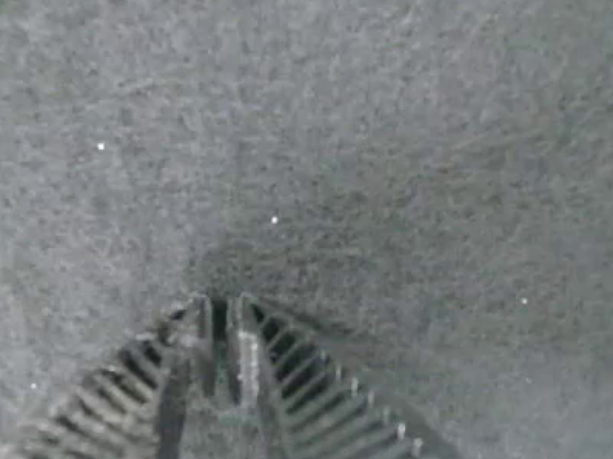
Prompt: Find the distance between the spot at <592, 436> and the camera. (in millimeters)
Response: 147 mm

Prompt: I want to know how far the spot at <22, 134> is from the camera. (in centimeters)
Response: 11.6 cm

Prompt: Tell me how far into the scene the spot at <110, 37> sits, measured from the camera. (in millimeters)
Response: 112 mm

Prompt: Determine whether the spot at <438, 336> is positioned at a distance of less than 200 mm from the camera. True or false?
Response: true

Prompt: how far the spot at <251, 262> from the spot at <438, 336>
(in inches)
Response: 1.5 in

